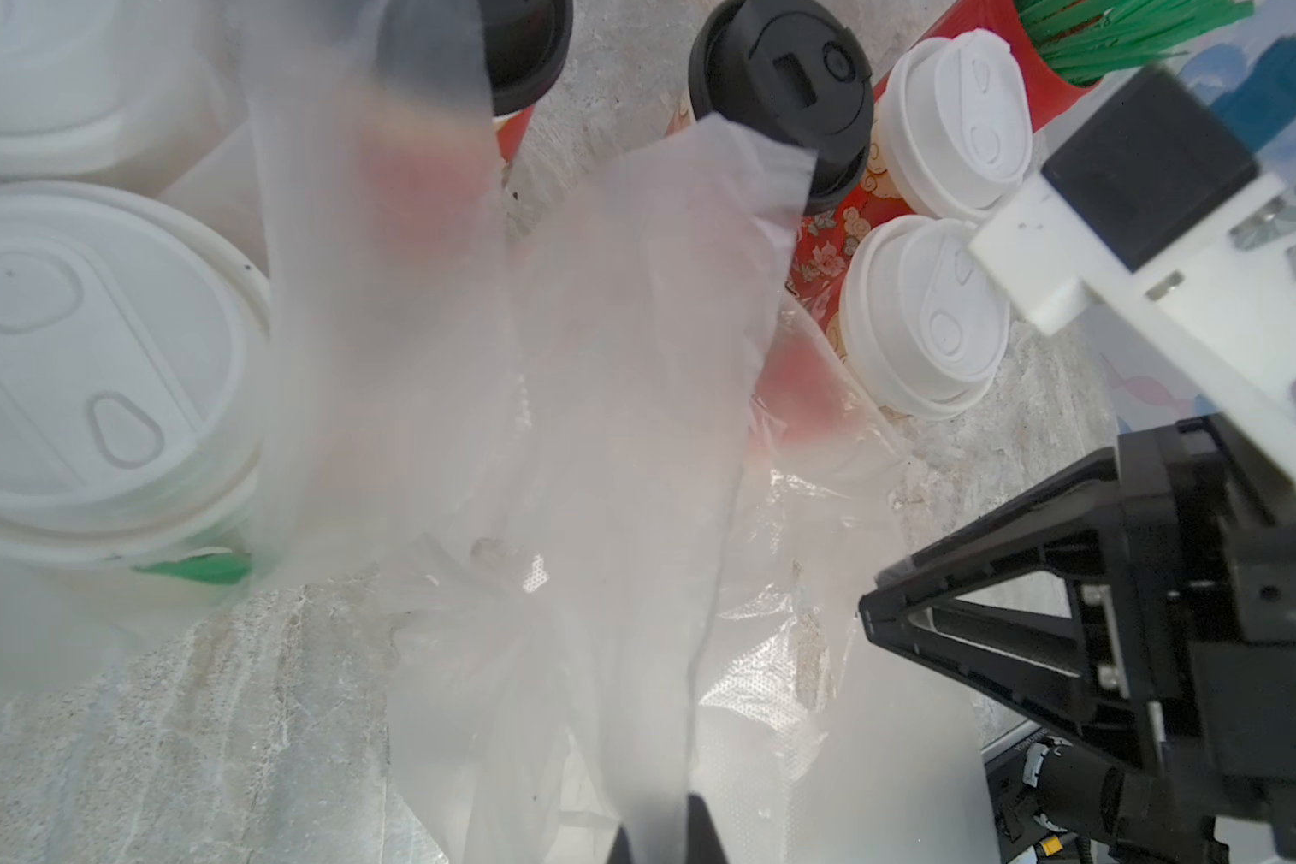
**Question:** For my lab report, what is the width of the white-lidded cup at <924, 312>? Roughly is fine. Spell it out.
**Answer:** eight centimetres

